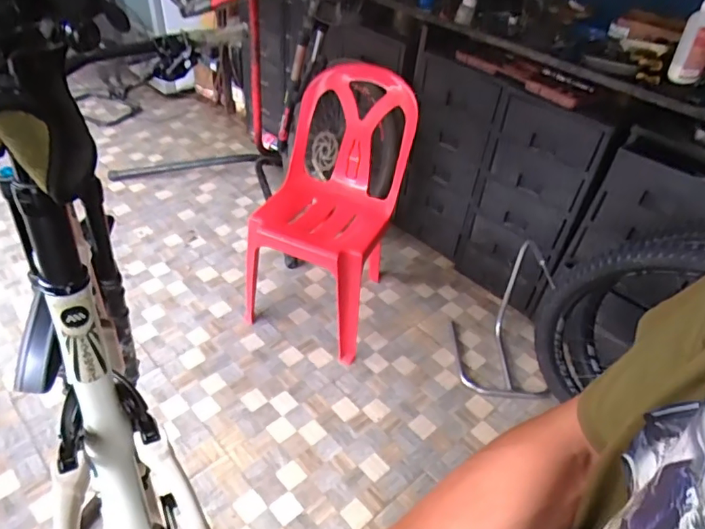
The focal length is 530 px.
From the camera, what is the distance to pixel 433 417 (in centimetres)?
164.0

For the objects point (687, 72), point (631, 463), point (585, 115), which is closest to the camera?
point (631, 463)

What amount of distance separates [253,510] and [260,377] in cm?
43.2

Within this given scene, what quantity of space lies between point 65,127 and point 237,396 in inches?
52.27

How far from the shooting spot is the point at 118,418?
0.575 m

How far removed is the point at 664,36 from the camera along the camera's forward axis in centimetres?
161.4

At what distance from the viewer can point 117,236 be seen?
215.9 centimetres

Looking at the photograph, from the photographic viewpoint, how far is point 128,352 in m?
1.216

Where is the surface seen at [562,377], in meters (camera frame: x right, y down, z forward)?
(0.629, 0.343, 1.605)

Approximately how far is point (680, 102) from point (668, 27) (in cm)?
40.0

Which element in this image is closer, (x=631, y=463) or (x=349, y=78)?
(x=631, y=463)

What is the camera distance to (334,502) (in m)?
1.386

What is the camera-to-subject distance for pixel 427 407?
1654 millimetres

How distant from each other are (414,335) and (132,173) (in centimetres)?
156.9

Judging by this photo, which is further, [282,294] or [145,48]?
[282,294]

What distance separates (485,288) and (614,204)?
0.596 m

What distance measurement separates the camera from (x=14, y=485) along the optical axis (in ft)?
4.417

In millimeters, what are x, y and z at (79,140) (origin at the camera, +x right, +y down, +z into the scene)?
(-224, -101, 425)

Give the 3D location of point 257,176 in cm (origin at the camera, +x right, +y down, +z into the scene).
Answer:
(-43.4, -39.7, 238.7)

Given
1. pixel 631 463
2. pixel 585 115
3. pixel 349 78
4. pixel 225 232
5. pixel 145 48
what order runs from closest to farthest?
1. pixel 631 463
2. pixel 145 48
3. pixel 585 115
4. pixel 349 78
5. pixel 225 232

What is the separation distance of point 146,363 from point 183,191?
3.168 ft

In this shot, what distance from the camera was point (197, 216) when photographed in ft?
7.405

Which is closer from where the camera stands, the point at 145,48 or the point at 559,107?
the point at 145,48
